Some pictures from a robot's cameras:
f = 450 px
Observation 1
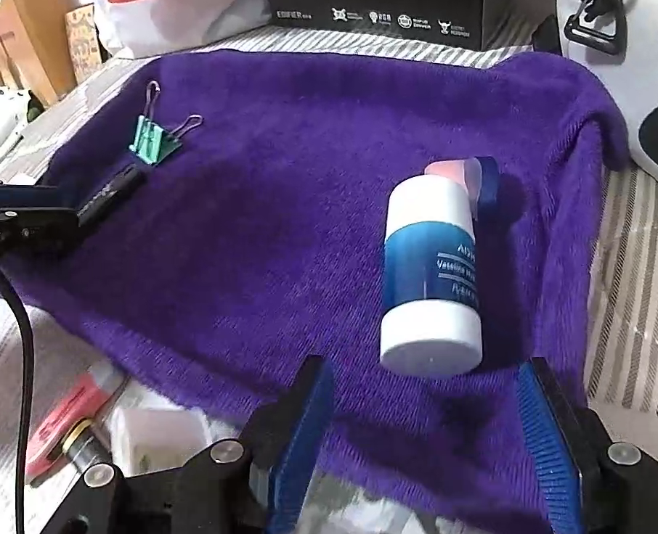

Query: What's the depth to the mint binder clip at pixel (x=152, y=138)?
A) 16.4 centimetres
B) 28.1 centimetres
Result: B
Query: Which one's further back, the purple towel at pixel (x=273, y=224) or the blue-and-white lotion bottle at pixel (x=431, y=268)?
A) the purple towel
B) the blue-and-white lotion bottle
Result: A
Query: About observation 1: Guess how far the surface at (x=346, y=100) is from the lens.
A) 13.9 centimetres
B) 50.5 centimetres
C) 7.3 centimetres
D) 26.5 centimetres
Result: D
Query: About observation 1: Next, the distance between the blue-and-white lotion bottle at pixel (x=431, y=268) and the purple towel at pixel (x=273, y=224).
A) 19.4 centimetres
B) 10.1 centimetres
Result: B
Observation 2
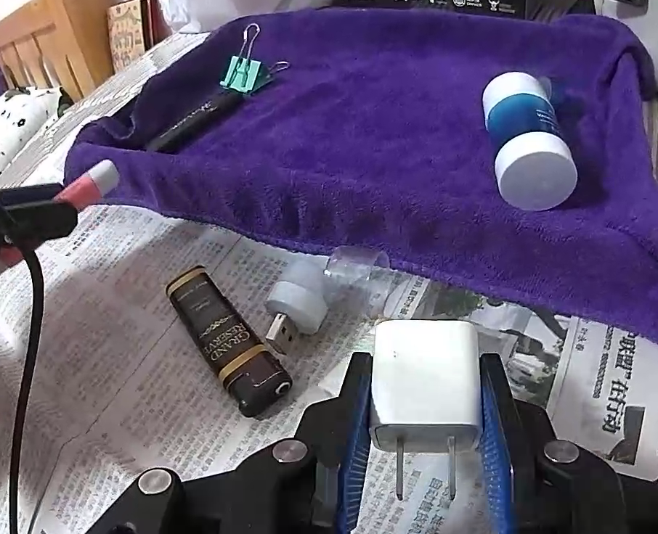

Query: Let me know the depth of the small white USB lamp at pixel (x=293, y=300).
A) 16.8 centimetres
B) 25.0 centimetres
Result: A
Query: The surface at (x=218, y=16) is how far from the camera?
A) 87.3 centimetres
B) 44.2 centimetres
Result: B
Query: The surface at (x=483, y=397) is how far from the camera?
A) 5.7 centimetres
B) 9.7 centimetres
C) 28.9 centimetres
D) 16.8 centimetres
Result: B
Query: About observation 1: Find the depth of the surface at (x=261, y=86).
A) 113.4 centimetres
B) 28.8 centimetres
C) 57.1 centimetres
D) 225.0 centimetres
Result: B
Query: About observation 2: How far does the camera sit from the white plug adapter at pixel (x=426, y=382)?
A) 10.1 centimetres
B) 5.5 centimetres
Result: A
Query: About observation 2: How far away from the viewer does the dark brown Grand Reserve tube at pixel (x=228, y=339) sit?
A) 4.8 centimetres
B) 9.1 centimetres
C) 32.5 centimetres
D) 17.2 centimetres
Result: D
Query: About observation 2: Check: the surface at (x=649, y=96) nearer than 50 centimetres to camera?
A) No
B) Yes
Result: B
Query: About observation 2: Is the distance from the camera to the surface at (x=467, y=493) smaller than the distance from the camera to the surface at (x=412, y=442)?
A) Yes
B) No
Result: B
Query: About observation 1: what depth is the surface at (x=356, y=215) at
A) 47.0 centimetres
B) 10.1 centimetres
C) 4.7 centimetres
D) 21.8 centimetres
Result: D
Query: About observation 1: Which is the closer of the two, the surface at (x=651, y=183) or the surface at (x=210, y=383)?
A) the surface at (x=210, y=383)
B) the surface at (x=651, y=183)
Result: A
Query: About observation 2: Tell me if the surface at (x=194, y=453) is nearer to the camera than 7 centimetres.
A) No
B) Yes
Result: A
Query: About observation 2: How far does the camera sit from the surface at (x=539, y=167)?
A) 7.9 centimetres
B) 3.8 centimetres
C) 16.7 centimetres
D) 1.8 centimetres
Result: C
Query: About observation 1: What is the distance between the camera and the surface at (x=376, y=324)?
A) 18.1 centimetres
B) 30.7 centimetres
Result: A
